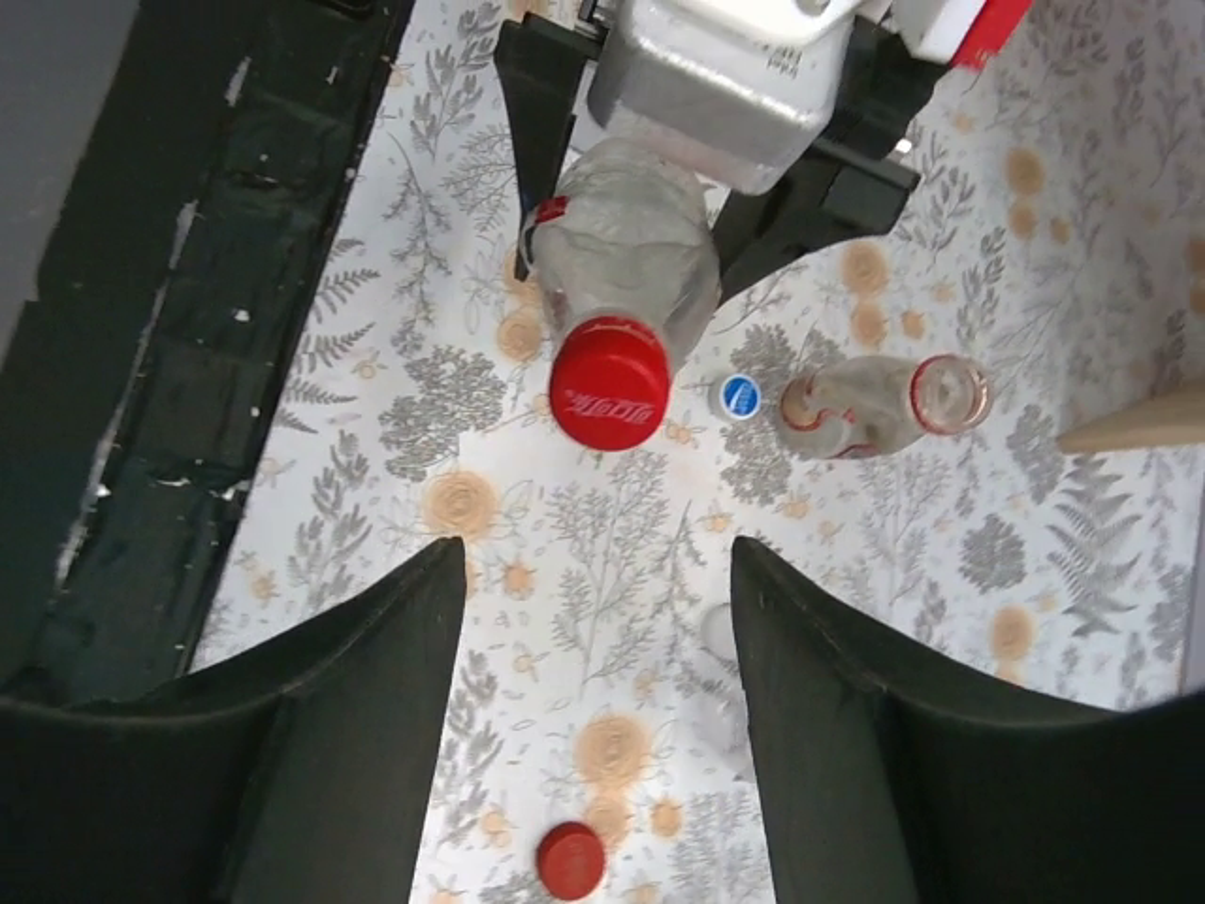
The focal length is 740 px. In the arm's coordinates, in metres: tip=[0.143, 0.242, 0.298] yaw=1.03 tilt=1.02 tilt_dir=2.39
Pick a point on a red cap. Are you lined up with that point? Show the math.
Red cap: pixel (609, 394)
Going straight down, the gripper lands at: (438, 548)
Gap right in the picture ≈ 0.009 m
Gap up in the picture ≈ 0.037 m
Picture right, in the arm's axes = (cos(yaw), sin(yaw)) = (cos(1.03), sin(1.03)) = (0.515, 0.857)
Picture up, in the arm's axes = (-sin(yaw), cos(yaw)) = (-0.857, 0.515)
Move = gap right · picture right + gap up · picture up = 0.009 · (0.515, 0.857) + 0.037 · (-0.857, 0.515) = (-0.027, 0.027) m
New position = tip + move = (0.143, 0.242) + (-0.027, 0.027) = (0.116, 0.269) m
Distance to move = √((-0.027)² + 0.027²) = 0.038 m
Lined up (within 0.02 m)? 0.038 ≥ 0.02, so no
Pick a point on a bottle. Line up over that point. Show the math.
Bottle: pixel (622, 249)
Going straight down, the gripper lands at: (438, 548)
Gap right in the picture ≈ 0.026 m
Gap up in the picture ≈ 0.090 m
Picture right, in the arm's axes = (cos(yaw), sin(yaw)) = (cos(1.03), sin(1.03)) = (0.515, 0.857)
Picture up, in the arm's axes = (-sin(yaw), cos(yaw)) = (-0.857, 0.515)
Move = gap right · picture right + gap up · picture up = 0.026 · (0.515, 0.857) + 0.090 · (-0.857, 0.515) = (-0.064, 0.069) m
New position = tip + move = (0.143, 0.242) + (-0.064, 0.069) = (0.079, 0.311) m
Distance to move = √((-0.064)² + 0.069²) = 0.094 m
Lined up before the move (within 0.02 m)? 0.094 ≥ 0.02, so no
